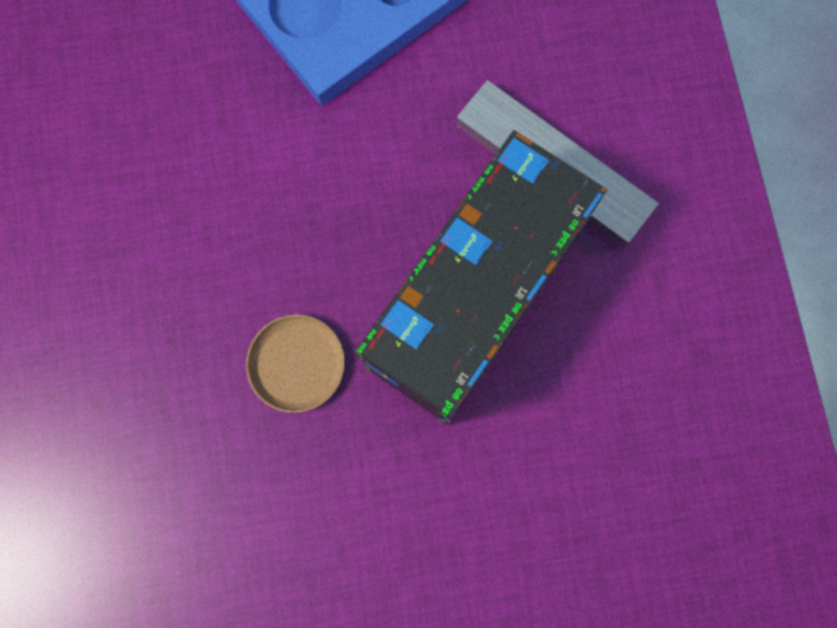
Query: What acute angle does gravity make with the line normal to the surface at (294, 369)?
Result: approximately 0°
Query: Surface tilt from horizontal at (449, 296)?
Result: approximately 0°
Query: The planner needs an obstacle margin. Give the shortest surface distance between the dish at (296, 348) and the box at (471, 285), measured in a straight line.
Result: approximately 0.013 m
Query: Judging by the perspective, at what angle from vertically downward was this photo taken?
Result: approximately 11°
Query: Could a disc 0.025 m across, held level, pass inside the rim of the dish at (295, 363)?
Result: yep
